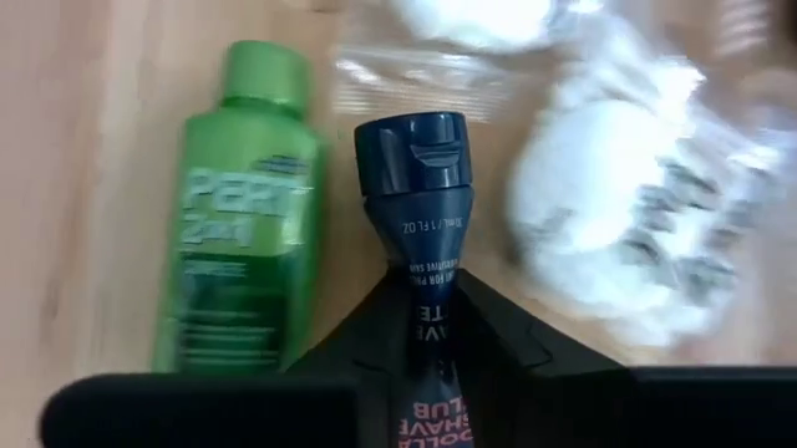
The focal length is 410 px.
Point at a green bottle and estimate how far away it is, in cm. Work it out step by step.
Pixel: (233, 329)
Opposite edges: (176, 202), (319, 221)
Span in pixels = sqrt((319 - 176)**2 + (221 - 202)**2) = 144 px
True span ~ 3.2 cm
Distance = focal length * true span / span in pixels = 410 * 3.2 / 144 = 9.1 cm
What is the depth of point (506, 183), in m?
0.126
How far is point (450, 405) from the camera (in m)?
0.090
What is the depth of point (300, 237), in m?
0.094
